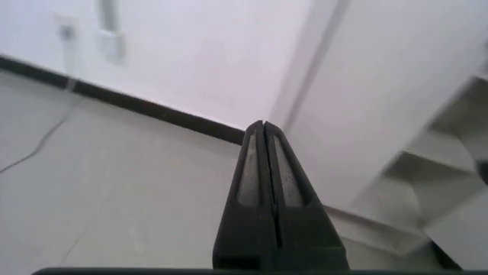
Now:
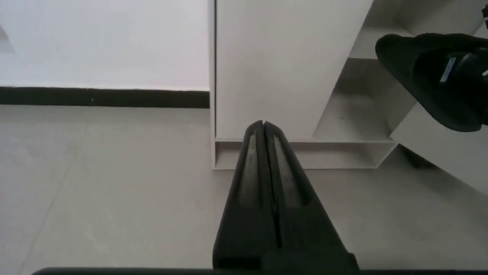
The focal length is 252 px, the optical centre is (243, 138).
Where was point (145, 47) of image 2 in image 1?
[224, 88]
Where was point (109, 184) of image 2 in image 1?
[159, 193]
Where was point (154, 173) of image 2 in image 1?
[198, 196]
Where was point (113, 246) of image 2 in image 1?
[150, 251]
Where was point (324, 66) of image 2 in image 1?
[381, 155]
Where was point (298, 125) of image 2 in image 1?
[340, 195]
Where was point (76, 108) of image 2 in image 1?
[148, 118]
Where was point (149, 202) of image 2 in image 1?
[189, 221]
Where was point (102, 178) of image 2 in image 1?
[155, 186]
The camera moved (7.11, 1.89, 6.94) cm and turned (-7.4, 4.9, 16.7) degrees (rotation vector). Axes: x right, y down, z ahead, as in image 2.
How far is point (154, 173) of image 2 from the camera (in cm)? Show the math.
In image 1: (198, 196)
Lens distortion: small
With the camera's turn undone = (198, 196) rotated by (7.4, -4.9, -16.7) degrees = (191, 177)
Parallax in x = 191 - 154 = 37 px
Pixels from centre = 191 - 243 = -52 px
Depth = (focal length × move right - pixels from centre × move ahead) / parallax = (252 × 7.11 - (-52) × 6.94) / 37 = (1791.72 - (-360.88)) / 37 = 2152.6 / 37 = 58.2 cm
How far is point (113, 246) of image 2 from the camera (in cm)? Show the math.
In image 1: (150, 251)
Lens distortion: small
With the camera's turn undone = (150, 251) rotated by (7.4, -4.9, -16.7) degrees = (162, 241)
Parallax in x = 162 - 113 = 49 px
Pixels from centre = 162 - 243 = -81 px
Depth = (focal length × move right - pixels from centre × move ahead) / parallax = (252 × 7.11 - (-81) × 6.94) / 49 = (1791.72 - (-562.14)) / 49 = 2353.86 / 49 = 48.0 cm
